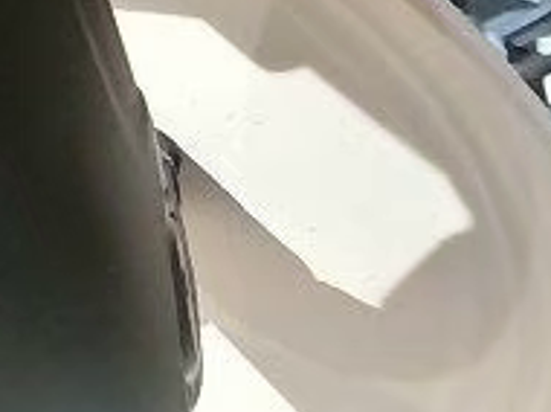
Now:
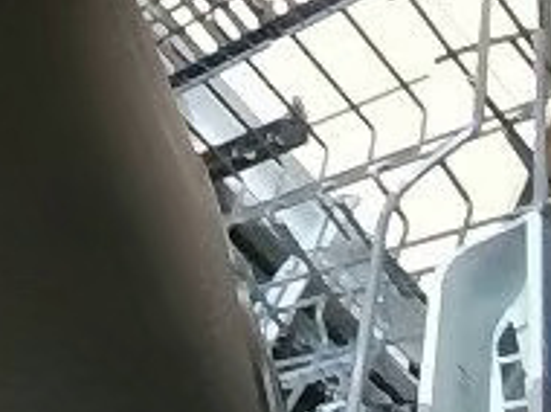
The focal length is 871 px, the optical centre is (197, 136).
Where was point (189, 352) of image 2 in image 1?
on the gripper
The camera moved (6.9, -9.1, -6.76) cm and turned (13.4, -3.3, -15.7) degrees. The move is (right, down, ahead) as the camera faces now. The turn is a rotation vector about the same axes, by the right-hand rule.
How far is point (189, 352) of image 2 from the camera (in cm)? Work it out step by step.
Same point in image 1: it moves with the camera, so can't triangulate
Depth by eye: about 7.6 cm
